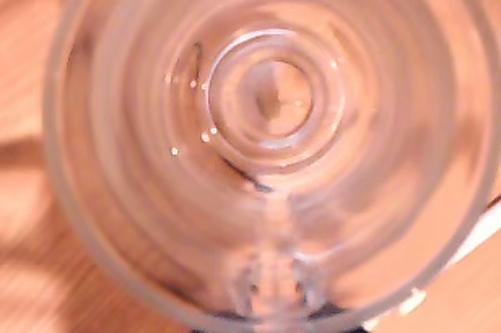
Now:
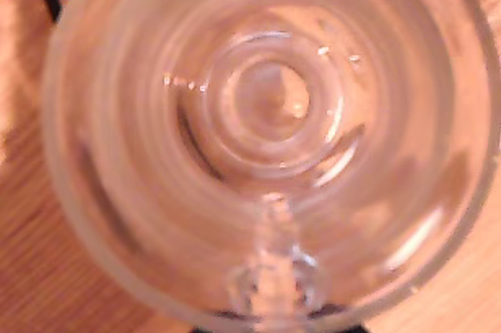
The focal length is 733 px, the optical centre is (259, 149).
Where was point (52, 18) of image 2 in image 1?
hidden
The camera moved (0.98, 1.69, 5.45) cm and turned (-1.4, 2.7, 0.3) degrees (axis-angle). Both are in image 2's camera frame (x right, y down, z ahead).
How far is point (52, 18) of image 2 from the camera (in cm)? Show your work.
Same point in image 1: hidden, so can't triangulate
Depth by eye ≈ 23.0 cm
